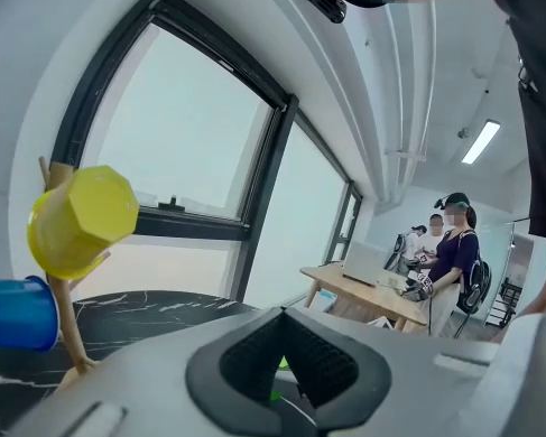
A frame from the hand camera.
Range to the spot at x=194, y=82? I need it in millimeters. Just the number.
600

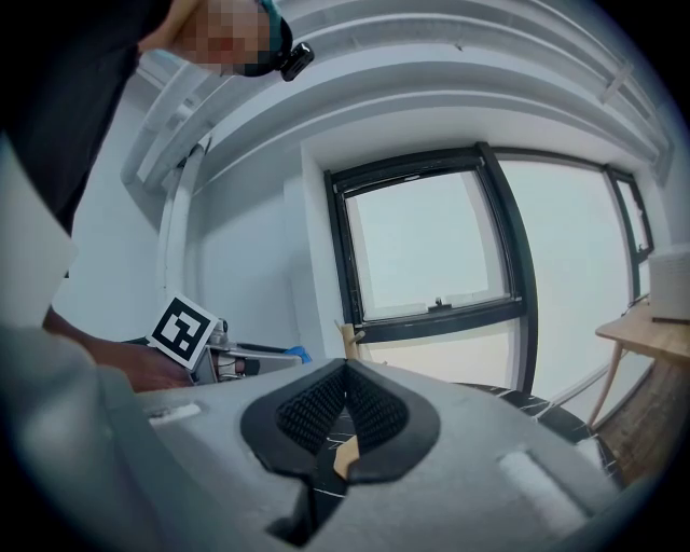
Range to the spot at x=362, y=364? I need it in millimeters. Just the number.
95

